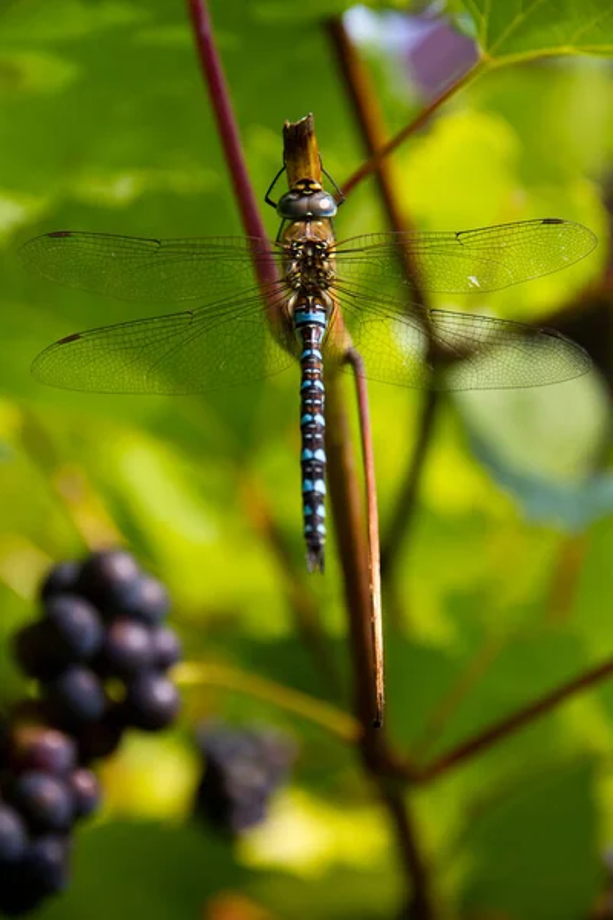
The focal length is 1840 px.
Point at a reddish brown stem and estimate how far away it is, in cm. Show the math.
Location: (371, 532)
Endpoints: (353, 348), (380, 722)
Apparent size = √((380 − 353)² + (722 − 348)²) = 375 px
True size ≈ 5.1 cm
Distance = focal length × true size / apparent size = 1840 × 5.1 / 375 = 25.0 cm
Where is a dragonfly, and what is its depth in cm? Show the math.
Location: (307, 315)
Endpoints: (36, 361), (573, 342)
Apparent size = √((573 − 36)² + (361 − 342)²) = 537 px
True size ≈ 9.2 cm
Distance = focal length × true size / apparent size = 1840 × 9.2 / 537 = 31.5 cm
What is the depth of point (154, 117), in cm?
32.8
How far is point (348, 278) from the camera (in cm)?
31.4
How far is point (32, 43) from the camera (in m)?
0.315
